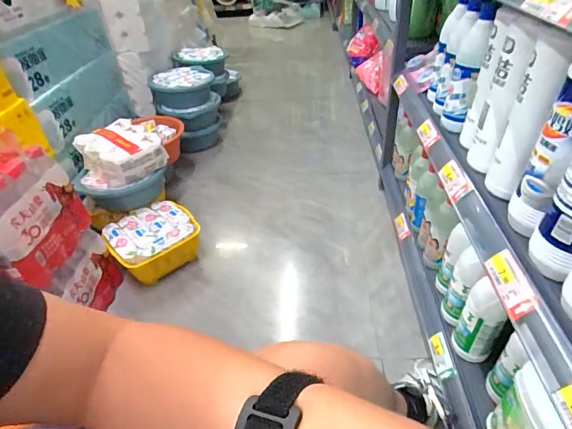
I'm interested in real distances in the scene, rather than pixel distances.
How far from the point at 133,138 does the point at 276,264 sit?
542mm

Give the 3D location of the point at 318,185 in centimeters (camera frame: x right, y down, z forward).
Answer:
(12.7, -11.5, 144.7)

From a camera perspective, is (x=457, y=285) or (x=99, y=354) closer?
(x=99, y=354)

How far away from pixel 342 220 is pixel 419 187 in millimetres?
385

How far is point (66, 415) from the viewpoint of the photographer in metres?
0.265

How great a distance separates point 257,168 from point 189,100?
1.229 ft

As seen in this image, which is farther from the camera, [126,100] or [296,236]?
[126,100]

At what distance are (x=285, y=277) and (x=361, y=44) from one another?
1239mm

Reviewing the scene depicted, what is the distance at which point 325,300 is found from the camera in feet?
3.255

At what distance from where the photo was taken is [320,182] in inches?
57.59

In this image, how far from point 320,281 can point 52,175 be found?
693mm

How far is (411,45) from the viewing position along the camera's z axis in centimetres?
101.5

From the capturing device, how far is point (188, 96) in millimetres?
1393

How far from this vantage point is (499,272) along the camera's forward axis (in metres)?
0.480

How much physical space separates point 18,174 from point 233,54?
203.6 centimetres

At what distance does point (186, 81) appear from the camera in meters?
1.322

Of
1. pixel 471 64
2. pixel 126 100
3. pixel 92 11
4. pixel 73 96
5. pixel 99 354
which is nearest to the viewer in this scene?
pixel 99 354

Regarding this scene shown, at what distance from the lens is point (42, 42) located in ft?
3.438

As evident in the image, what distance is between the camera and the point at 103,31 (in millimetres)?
1294

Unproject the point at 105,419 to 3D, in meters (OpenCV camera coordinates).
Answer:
(-0.131, 0.148, 0.267)

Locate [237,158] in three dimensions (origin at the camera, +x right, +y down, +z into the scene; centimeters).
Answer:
(-20.6, -23.8, 156.8)

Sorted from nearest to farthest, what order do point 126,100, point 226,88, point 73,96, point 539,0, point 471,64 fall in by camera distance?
point 539,0
point 471,64
point 73,96
point 126,100
point 226,88
